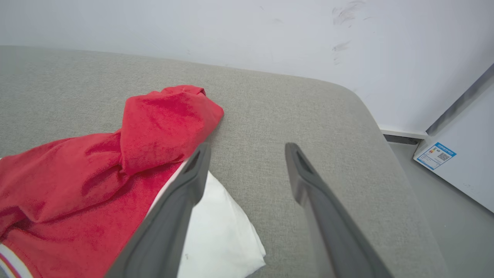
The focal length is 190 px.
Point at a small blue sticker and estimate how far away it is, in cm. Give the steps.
Position in the image: (438, 155)
Edge pixels: (425, 165), (447, 148)
Apparent span = √((447 − 425)² + (165 − 148)²) = 28 px
Physical span ≈ 9.4 cm
Distance = focal length × physical span / apparent span = 190 × 9.4 / 28 = 63.8 cm
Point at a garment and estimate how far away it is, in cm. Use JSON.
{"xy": [81, 184], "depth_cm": 17.4}
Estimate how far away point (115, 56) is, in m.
0.434
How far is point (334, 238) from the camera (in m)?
0.061
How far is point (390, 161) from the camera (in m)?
0.300
